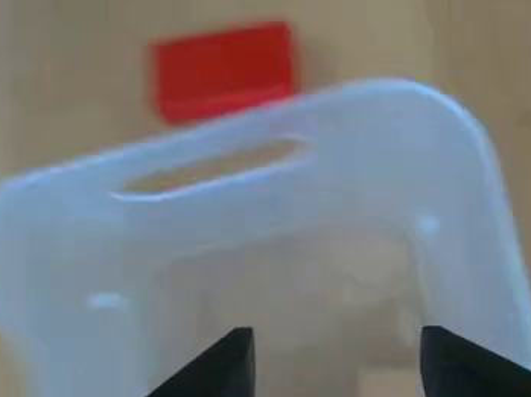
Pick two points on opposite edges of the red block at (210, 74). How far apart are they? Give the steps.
Physical span ≈ 5.9 cm
Edges: (154, 85), (292, 60)
Span in pixels = √((292 - 154)² + (85 - 60)²) = 140 px
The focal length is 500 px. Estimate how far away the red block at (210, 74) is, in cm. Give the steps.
Depth = focal length × physical span / span in pixels = 500 × 5.9 / 140 = 21.1 cm
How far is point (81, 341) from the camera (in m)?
0.174
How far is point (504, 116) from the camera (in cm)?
19.5
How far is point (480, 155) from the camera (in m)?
0.127
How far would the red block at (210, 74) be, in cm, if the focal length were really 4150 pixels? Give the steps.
Depth = focal length × physical span / span in pixels = 4150 × 5.9 / 140 = 174.9 cm
